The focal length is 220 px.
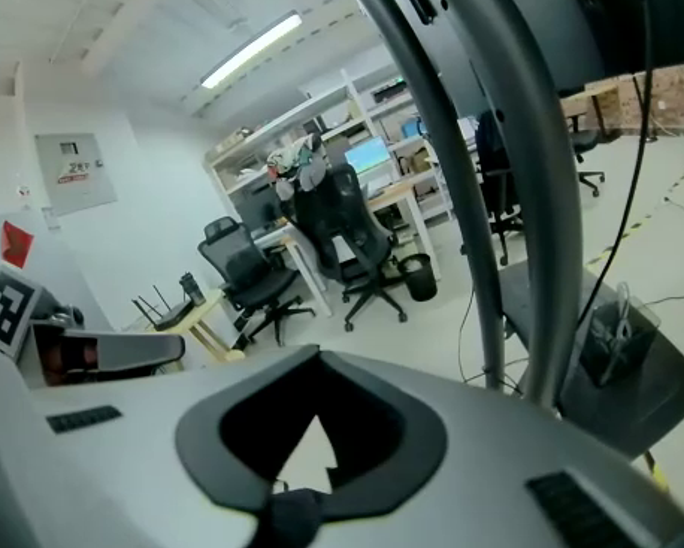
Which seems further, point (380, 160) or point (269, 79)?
point (269, 79)

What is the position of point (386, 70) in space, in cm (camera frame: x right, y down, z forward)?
(53.9, -214.9, 181.2)

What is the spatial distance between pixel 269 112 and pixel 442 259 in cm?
323.9

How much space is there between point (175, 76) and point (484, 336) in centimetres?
334.5

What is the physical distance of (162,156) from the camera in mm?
1654

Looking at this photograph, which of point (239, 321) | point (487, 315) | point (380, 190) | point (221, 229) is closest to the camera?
point (487, 315)

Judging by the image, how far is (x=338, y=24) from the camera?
177.9 cm

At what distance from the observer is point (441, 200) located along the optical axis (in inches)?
93.06

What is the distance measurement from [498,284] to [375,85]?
9.437 feet

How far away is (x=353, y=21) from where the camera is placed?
1.755 m

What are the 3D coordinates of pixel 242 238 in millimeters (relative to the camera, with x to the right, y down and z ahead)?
(-927, -315, 1956)

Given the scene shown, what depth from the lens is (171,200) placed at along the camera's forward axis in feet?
5.580

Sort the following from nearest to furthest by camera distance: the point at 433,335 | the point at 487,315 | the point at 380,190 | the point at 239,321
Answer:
1. the point at 487,315
2. the point at 433,335
3. the point at 380,190
4. the point at 239,321

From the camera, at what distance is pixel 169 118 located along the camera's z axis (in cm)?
180.7

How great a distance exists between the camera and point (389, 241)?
133.9 centimetres

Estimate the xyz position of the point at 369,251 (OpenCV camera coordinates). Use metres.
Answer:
(0.164, -0.130, 1.328)

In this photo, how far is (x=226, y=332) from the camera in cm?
185.1

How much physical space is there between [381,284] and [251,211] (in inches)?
70.83

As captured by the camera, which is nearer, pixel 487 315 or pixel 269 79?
pixel 487 315

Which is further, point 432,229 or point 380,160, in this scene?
point 432,229

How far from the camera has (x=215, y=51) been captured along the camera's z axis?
1479 mm

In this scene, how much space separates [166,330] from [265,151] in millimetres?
2772

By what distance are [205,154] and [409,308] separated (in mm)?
3010
